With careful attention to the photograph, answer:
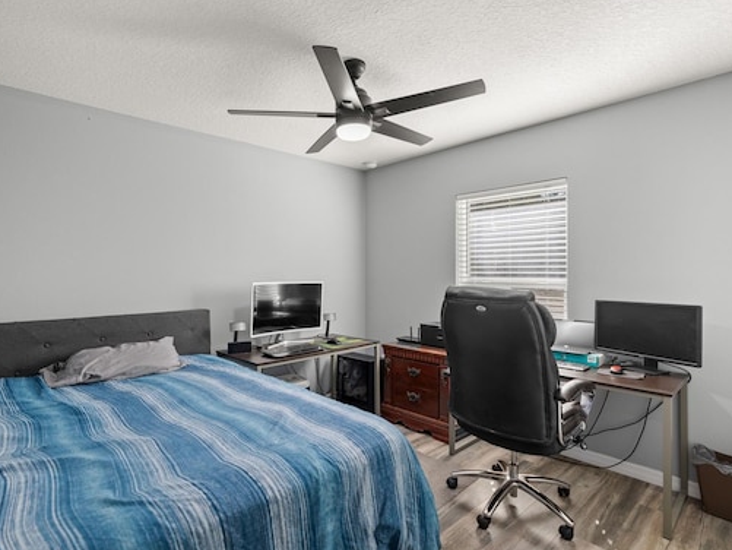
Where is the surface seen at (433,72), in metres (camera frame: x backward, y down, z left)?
(-2.47, -1.23, -0.40)

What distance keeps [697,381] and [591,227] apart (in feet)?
3.87

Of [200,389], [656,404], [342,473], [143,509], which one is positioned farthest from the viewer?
[656,404]

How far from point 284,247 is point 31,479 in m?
2.97

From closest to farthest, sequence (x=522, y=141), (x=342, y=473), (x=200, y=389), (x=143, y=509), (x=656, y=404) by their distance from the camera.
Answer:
1. (x=143, y=509)
2. (x=342, y=473)
3. (x=200, y=389)
4. (x=656, y=404)
5. (x=522, y=141)

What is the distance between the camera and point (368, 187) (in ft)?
15.6

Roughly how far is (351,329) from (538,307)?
2.80 m

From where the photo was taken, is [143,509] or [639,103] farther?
[639,103]

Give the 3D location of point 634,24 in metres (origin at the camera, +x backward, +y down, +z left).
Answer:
(-2.06, -1.22, -1.30)

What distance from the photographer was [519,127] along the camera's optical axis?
350 centimetres

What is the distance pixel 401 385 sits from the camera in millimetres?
3714

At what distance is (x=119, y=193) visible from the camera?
2.88 m

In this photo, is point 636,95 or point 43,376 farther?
point 636,95

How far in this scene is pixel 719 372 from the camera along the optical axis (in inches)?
105

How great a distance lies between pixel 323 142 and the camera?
272 cm

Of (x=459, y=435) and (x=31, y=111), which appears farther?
(x=459, y=435)

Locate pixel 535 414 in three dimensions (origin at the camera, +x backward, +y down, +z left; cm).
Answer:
(-210, 69, -83)

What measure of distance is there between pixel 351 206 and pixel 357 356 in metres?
1.70

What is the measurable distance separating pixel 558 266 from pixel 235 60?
2822 millimetres

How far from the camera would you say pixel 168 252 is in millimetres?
3158

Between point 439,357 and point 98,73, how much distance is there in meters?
3.16

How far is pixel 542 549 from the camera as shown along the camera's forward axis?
2.10 metres

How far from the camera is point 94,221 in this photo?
2761 mm
